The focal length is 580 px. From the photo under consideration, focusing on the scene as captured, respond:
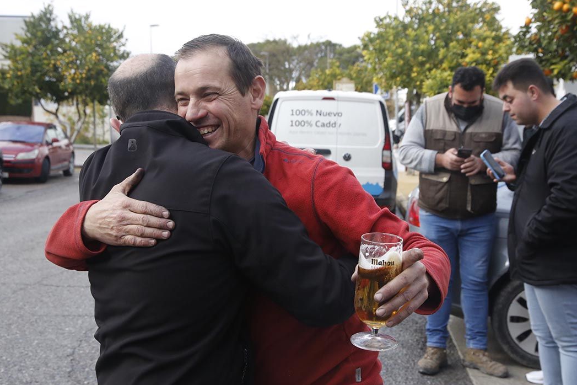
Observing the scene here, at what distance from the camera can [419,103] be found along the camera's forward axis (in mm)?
19656

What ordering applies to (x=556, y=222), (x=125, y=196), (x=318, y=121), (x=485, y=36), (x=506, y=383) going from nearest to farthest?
1. (x=125, y=196)
2. (x=556, y=222)
3. (x=506, y=383)
4. (x=318, y=121)
5. (x=485, y=36)

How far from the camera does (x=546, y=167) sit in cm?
307

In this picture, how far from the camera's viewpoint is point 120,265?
1365 mm

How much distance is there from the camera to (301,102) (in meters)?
7.48

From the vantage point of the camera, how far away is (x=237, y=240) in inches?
51.2

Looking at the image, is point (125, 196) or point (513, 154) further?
point (513, 154)

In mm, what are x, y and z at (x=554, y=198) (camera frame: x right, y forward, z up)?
(1350, 2927, -29)

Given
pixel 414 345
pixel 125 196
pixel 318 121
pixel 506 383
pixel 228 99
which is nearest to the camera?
pixel 125 196

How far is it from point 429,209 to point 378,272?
299 centimetres

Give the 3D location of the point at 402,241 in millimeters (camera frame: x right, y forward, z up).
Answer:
(291, 1477, -124)

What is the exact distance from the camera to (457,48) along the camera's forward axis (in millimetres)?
14966

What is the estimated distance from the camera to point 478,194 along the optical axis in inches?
160

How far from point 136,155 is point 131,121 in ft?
0.36

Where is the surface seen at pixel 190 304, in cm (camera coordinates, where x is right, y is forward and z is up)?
(-22, 130, -25)

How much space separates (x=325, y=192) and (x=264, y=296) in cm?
33

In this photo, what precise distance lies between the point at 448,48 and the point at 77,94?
12.9 m

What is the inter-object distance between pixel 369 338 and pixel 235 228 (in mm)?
509

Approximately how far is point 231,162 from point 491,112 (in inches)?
131

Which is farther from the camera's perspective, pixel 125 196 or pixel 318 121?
pixel 318 121

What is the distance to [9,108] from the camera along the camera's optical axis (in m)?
29.1

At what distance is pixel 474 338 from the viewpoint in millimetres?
4210

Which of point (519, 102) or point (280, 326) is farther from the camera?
point (519, 102)
